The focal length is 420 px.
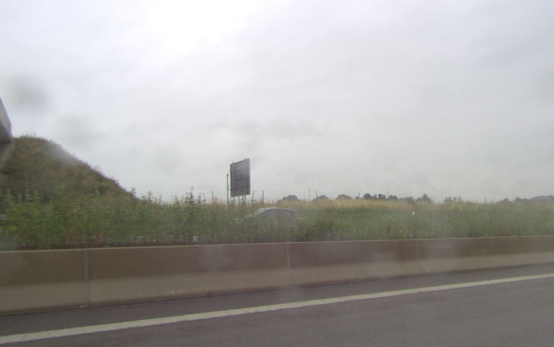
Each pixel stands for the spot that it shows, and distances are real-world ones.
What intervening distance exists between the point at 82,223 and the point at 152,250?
124 centimetres

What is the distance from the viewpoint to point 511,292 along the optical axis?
7.45 meters

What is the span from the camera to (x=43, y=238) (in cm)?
651

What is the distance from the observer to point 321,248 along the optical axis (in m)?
8.37

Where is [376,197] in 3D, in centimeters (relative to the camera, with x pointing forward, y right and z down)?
(4300, 1023, 237)

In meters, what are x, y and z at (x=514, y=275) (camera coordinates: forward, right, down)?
(9.32, 5.37, 2.20)

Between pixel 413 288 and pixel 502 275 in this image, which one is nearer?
pixel 413 288

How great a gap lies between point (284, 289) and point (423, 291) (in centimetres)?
254

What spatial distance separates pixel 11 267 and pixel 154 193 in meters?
2.86

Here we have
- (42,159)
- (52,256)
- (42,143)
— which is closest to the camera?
(52,256)

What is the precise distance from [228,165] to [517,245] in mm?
23314

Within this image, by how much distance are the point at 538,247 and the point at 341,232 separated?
22.5 ft

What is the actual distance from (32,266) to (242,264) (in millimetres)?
3231

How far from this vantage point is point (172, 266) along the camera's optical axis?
6942 millimetres

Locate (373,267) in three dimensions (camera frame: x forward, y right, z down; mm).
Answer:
(8872, 2059, 1931)

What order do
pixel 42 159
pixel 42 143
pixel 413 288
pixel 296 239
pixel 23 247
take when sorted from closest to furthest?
pixel 23 247
pixel 413 288
pixel 296 239
pixel 42 159
pixel 42 143

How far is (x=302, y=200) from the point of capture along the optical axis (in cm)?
3572

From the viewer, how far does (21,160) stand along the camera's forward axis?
3060 cm

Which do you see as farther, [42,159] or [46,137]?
[46,137]

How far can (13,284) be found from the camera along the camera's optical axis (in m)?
5.74

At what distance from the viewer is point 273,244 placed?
7816 mm

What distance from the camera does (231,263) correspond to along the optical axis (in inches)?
291

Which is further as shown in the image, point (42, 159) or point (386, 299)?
point (42, 159)
